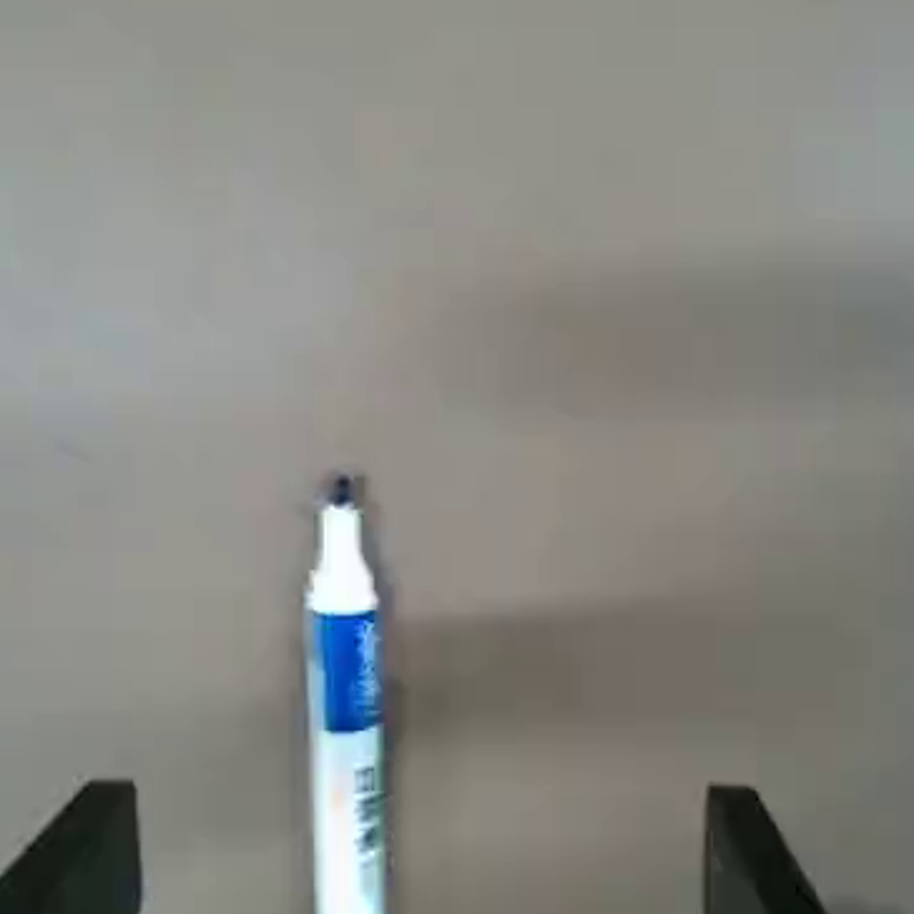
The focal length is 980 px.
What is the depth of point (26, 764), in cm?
24.9
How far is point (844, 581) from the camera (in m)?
0.24
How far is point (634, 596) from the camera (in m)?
0.24
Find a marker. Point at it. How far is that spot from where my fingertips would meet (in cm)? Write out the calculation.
Where the fingertips would meet: at (427, 799), depth ≈ 15.6 cm
Marker: at (347, 797), depth ≈ 23.5 cm
Forward = object depth - fingertip depth = 23.5 - 15.6 = 7.9 cm
Right of the fingertips ≈ -2.3 cm
Down from the fingertips ≈ 2.5 cm
Total distance = √(forward² + right² + down²) = √(7.9² + (-2.3)² + 2.5²) = 8.6 cm
